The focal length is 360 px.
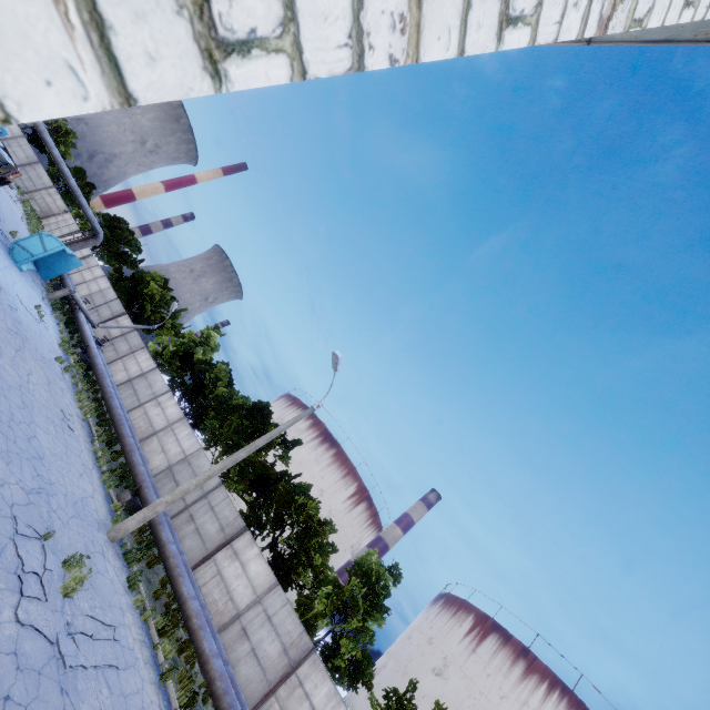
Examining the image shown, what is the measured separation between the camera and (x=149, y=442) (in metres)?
20.9

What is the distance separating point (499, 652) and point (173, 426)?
7298 centimetres

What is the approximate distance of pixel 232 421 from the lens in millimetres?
23500

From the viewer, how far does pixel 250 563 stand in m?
15.9

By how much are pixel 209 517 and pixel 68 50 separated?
65.1 ft

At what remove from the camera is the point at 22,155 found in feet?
144

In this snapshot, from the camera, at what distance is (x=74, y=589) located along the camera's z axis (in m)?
8.70

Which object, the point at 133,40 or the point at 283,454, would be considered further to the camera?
the point at 283,454

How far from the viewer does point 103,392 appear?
65.3ft

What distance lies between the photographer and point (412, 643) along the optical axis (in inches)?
2867

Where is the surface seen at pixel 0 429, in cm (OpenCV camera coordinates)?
(-955, 202, 956)

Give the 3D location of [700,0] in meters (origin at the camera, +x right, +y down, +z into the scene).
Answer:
(2.38, -2.44, 2.45)

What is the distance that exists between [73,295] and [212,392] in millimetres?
11704

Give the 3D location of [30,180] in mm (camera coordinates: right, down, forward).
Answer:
(-41476, -22333, 45375)

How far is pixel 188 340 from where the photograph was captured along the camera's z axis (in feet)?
117

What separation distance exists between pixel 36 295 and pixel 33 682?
23432 millimetres

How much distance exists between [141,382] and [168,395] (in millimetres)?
2707

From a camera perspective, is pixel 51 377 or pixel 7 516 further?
pixel 51 377

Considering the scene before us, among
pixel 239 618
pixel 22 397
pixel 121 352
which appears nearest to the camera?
pixel 22 397

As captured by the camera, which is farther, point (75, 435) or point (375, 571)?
point (375, 571)

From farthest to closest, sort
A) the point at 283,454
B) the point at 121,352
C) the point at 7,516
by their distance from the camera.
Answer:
the point at 121,352
the point at 283,454
the point at 7,516

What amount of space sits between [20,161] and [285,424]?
2170 inches

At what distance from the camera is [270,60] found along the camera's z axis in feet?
3.38
